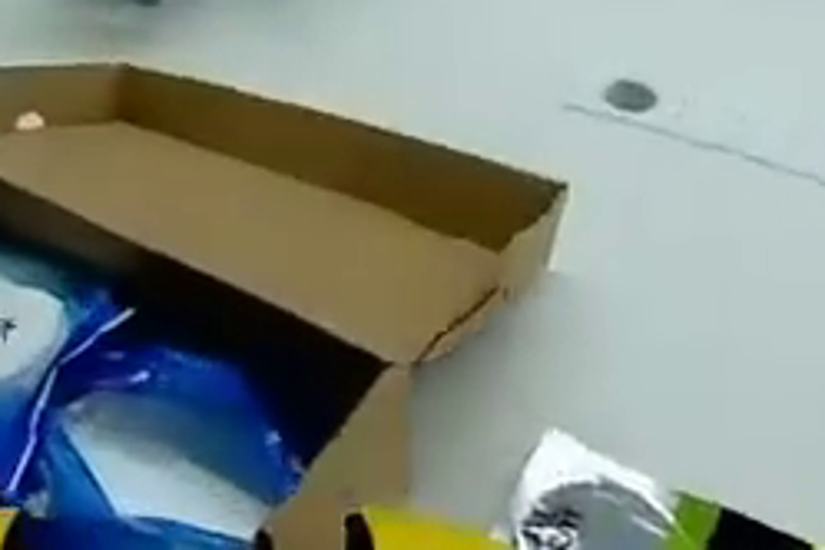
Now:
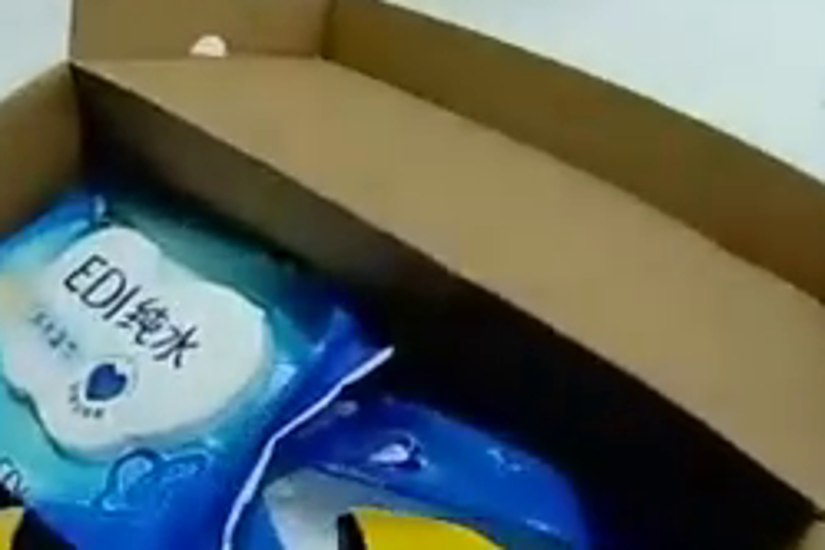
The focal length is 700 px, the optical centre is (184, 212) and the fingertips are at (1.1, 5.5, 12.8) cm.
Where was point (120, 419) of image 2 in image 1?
out of view
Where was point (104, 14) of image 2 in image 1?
out of view
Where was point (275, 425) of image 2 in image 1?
[56, 361]
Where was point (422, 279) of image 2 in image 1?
[159, 268]
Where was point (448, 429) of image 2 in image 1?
[175, 356]
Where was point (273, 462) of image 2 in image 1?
[57, 384]
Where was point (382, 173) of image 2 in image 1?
[142, 204]
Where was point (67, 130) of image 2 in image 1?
out of view
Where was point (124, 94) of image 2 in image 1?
out of view
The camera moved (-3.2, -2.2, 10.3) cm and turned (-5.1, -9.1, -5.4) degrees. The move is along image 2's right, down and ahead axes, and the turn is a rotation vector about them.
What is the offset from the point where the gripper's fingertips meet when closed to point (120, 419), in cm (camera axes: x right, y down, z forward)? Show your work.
Match in image 1: out of view, so can't triangulate
Estimated depth ≈ 19.9 cm
Right of the camera ≈ -1.9 cm
Down from the camera ≈ 6.1 cm
From the fingertips = (right, down, depth) - fingertips = (-1.9, 6.1, 19.9) - (1.1, 5.5, 12.8) = (-3.0, 0.6, 7.1) cm
Between the fingers? no
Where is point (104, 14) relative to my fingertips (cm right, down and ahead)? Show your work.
Match in image 1: out of view, so can't triangulate
Estimated depth ≈ 28.7 cm
Right of the camera ≈ -3.4 cm
Down from the camera ≈ -8.4 cm
From the fingertips = (right, down, depth) - fingertips = (-3.4, -8.4, 28.7) - (1.1, 5.5, 12.8) = (-4.5, -13.9, 15.9) cm
Between the fingers? no
